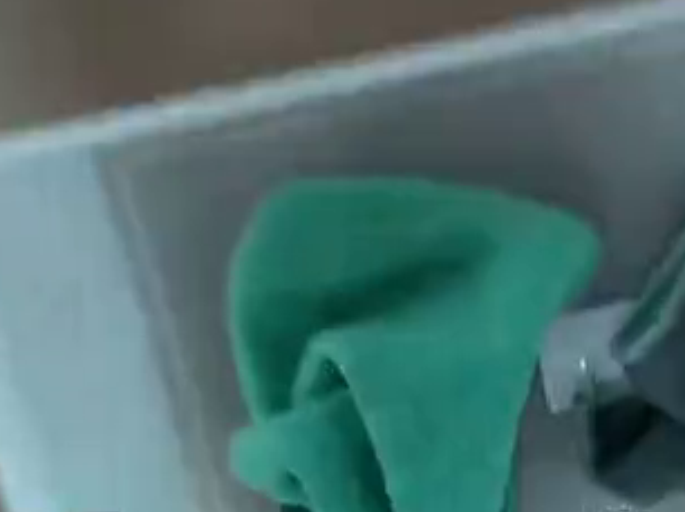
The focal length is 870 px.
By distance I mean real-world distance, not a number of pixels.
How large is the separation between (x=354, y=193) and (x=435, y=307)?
1.64 inches

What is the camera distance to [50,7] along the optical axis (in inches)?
10.73

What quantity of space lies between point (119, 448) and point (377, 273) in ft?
0.313

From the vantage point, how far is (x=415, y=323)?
25.2 centimetres

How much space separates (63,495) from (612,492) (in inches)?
6.73

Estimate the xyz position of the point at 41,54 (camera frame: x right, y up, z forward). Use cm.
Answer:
(-9.3, 6.3, 27.6)

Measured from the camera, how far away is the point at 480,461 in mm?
250

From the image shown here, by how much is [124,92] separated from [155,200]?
0.035 metres

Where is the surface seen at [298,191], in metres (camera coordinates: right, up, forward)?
(-0.013, 0.019, 0.263)

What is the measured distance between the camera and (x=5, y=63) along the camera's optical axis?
0.278 metres

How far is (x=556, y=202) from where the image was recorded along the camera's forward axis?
282mm

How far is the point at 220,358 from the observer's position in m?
0.302

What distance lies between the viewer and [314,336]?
26.7 cm

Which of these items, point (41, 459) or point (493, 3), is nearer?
point (41, 459)

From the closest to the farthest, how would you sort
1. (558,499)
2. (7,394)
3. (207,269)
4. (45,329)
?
(7,394) < (45,329) < (207,269) < (558,499)

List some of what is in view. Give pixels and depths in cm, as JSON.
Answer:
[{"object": "green cloth", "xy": [406, 401], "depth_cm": 24.7}]

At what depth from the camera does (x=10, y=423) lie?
0.218 metres

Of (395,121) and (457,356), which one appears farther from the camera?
(395,121)
